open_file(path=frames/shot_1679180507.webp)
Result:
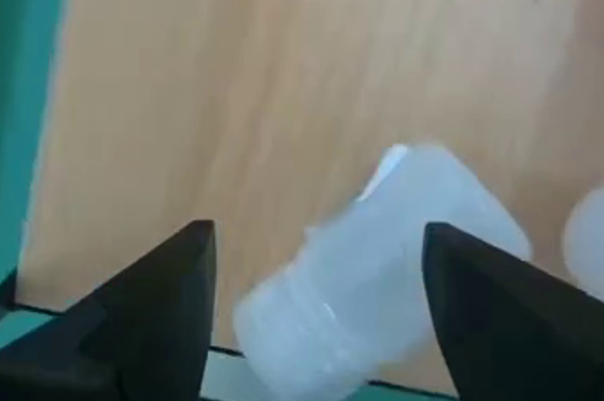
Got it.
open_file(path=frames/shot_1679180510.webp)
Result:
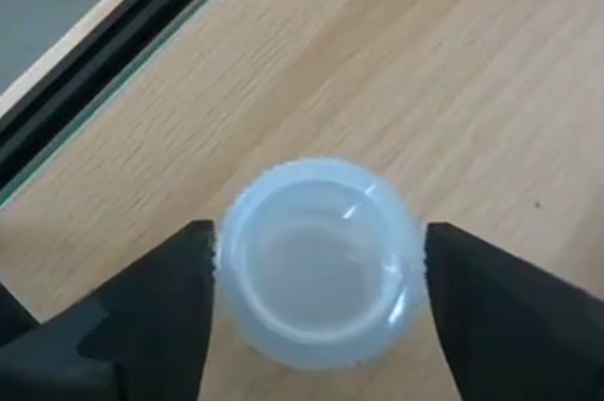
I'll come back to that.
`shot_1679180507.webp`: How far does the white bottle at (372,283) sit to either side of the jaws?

0.6in right

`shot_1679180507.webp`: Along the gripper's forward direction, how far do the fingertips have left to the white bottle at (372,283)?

0.9in

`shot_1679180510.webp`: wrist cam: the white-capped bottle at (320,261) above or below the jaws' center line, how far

0.2in down

